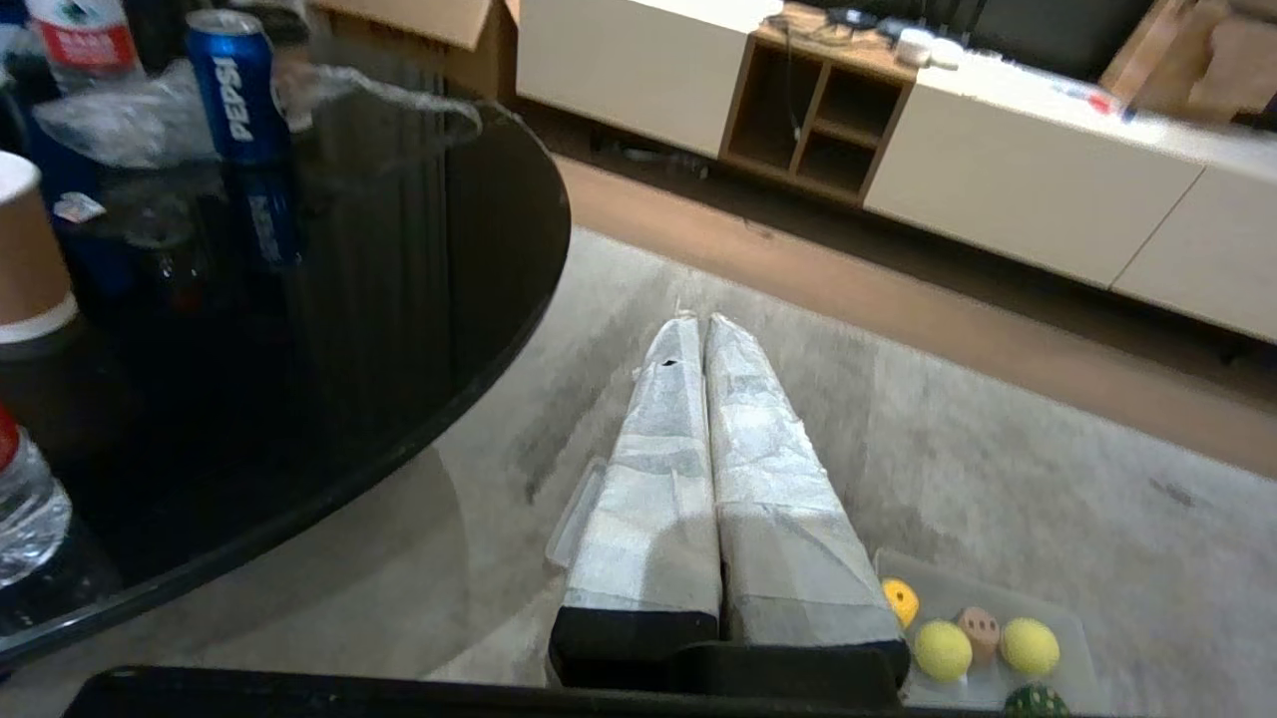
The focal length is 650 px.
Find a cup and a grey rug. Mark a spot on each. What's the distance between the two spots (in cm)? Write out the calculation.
Cup: pixel (37, 300), depth ≈ 39.4 cm
Grey rug: pixel (991, 482), depth ≈ 107.2 cm
Difference in the image plane ≈ 98.4 cm
Depth difference = 107.2 - 39.4 = 67.8 cm
Total distance = √(difference in the image plane² + depth difference²) = √(98.4² + 67.8²) = 119.5 cm
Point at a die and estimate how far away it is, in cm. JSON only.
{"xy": [978, 624], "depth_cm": 80.3}
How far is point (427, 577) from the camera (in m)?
0.78
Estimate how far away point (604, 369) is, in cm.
111.8
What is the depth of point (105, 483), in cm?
33.3
